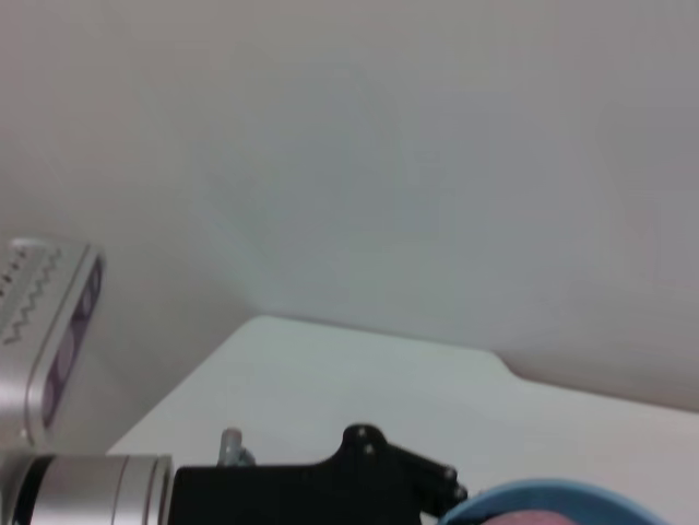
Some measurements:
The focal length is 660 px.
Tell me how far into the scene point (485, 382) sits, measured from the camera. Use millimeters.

Approx. 558 mm

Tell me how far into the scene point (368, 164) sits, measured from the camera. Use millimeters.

Approx. 510 mm

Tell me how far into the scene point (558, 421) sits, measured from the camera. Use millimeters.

Approx. 491 mm

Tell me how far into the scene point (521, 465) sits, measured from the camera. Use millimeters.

Approx. 474 mm

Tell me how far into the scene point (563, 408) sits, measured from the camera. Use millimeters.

Approx. 499 mm

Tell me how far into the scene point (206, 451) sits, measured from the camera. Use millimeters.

Approx. 660 mm

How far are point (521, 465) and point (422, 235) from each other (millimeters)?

Approx. 187 mm

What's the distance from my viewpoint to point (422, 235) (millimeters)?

Approx. 531 mm

